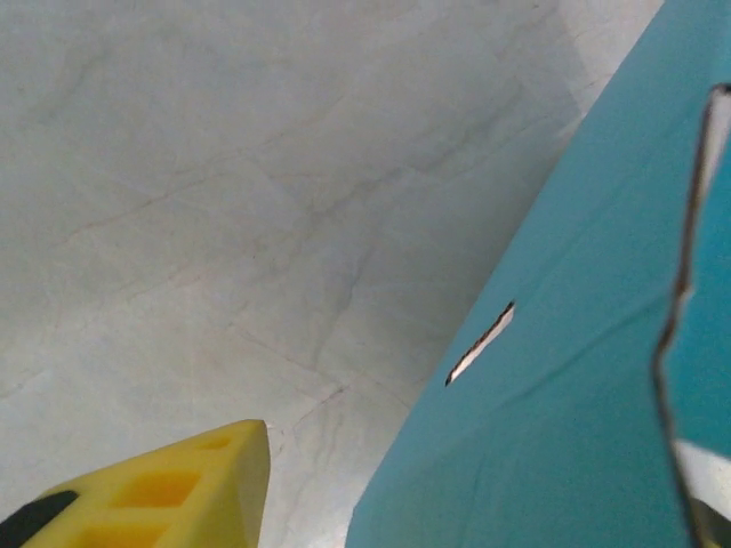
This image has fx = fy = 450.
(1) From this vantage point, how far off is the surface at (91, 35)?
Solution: Approximately 182 mm.
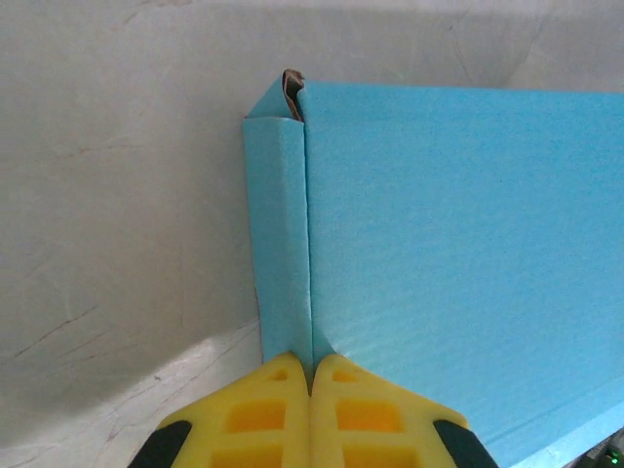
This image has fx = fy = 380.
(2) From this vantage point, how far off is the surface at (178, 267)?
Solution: Approximately 93 mm.
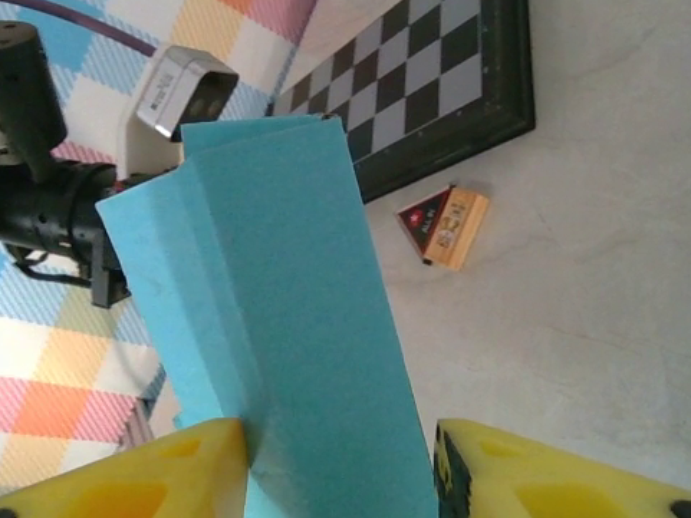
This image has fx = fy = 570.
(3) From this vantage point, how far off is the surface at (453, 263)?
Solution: Approximately 431 mm.
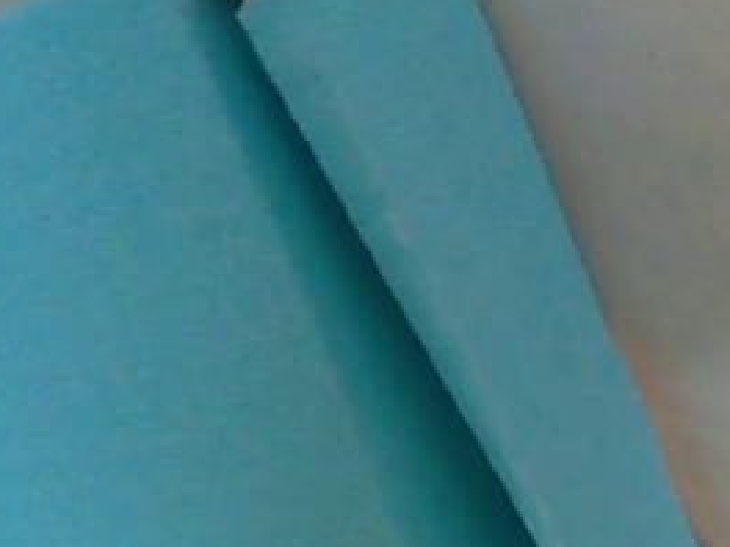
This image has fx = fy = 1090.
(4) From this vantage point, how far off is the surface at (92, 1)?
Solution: Approximately 76 mm.
